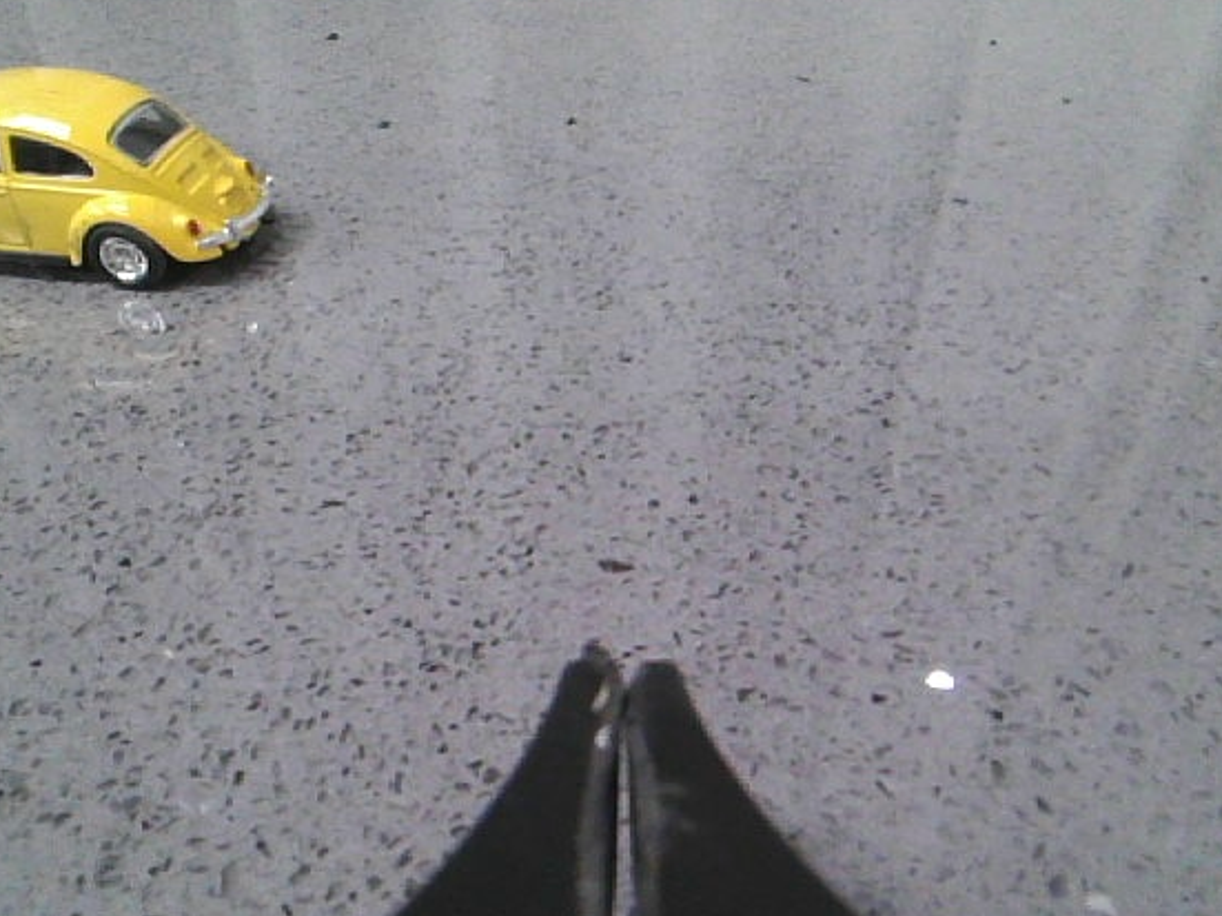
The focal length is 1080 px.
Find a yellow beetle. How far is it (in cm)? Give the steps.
Position in the image: (52, 163)
Opposite edges: (71, 263), (99, 74)
Apparent size = √((99 − 71)² + (263 − 74)²) = 191 px
Actual size ≈ 4.7 cm
Depth = focal length × actual size / apparent size = 1080 × 4.7 / 191 = 26.6 cm
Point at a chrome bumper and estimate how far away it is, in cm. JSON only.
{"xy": [240, 229], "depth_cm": 26.7}
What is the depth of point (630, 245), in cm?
28.7
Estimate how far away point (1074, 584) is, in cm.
19.0
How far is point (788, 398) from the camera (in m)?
0.233
